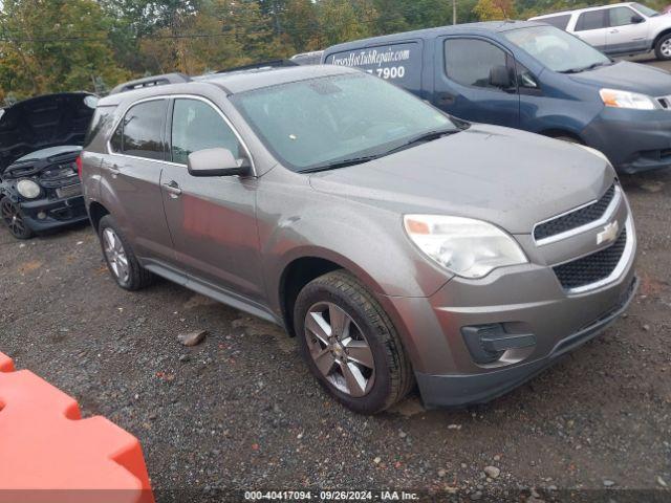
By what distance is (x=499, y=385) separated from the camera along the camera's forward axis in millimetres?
2430

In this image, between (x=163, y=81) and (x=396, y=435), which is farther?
(x=163, y=81)

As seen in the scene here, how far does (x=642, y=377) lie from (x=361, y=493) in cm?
156

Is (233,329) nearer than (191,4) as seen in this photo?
Yes

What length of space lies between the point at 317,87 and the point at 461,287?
1885 mm

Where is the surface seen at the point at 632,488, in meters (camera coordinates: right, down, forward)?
(1.18, 0.94, 2.20)

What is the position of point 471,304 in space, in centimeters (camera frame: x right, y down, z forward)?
(56, 22, 228)

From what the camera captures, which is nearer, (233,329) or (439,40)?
(233,329)

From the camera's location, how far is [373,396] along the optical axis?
267 cm

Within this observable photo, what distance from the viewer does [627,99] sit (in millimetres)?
5184

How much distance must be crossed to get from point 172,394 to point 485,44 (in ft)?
16.0

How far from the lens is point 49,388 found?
2.11 metres

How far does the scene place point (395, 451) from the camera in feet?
8.52

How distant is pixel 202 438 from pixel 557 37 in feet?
18.9

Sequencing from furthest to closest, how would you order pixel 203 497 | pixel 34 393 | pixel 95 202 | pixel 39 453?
pixel 95 202
pixel 203 497
pixel 34 393
pixel 39 453

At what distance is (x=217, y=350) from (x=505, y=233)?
2191 mm

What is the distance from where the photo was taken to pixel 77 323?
4.54 meters

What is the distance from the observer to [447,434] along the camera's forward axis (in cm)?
265

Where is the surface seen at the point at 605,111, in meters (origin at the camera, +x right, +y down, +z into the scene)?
(2.53, -1.31, 5.18)

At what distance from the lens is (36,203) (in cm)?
696

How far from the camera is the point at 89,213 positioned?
16.4 ft

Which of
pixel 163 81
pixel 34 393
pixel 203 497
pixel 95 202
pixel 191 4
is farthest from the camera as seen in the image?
pixel 191 4

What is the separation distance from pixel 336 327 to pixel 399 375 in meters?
0.41
